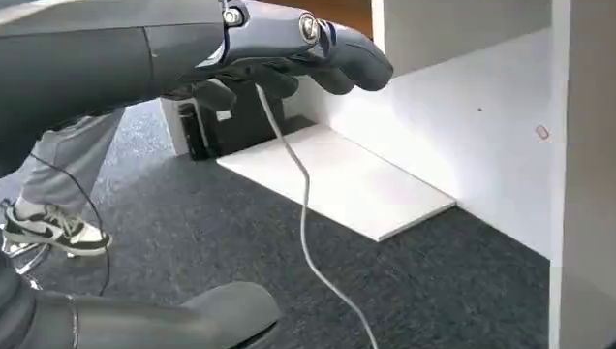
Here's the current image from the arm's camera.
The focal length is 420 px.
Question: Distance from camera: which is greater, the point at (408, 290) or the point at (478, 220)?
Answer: the point at (478, 220)

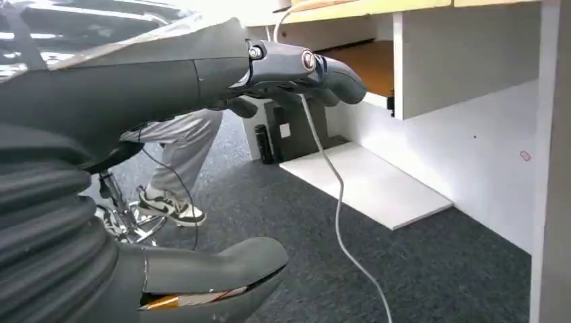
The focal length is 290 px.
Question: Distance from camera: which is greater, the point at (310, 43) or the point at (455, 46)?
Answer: the point at (310, 43)

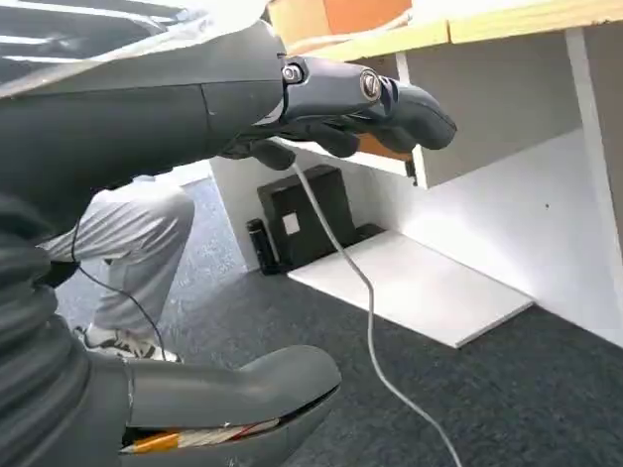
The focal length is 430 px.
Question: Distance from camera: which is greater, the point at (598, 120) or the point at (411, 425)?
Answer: the point at (411, 425)

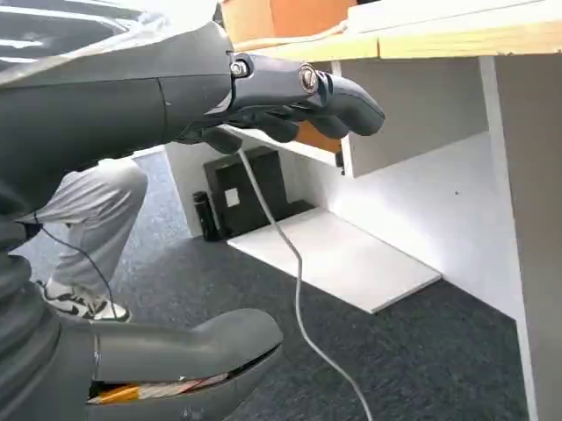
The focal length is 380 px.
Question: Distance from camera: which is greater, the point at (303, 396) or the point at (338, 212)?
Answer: the point at (338, 212)

